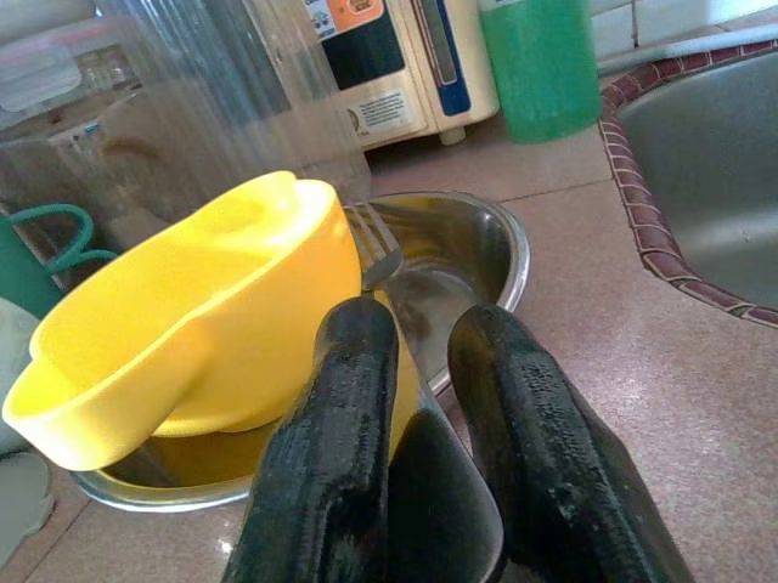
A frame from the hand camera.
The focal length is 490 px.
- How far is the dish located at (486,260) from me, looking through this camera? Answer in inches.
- About 7.0 in
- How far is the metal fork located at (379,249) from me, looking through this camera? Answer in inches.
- About 7.9 in
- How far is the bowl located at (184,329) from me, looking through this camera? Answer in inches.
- About 4.6 in
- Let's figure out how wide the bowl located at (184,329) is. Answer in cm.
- About 10.2 cm
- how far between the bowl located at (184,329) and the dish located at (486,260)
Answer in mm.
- About 106 mm
